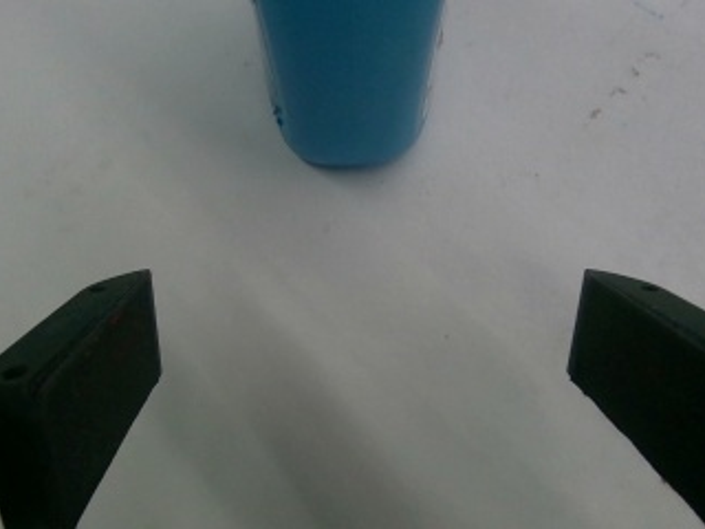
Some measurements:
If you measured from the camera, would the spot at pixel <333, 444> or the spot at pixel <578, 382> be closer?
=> the spot at pixel <578, 382>
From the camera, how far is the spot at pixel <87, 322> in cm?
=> approximately 7.1 centimetres
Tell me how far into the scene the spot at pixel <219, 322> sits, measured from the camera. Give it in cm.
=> approximately 13.5 centimetres
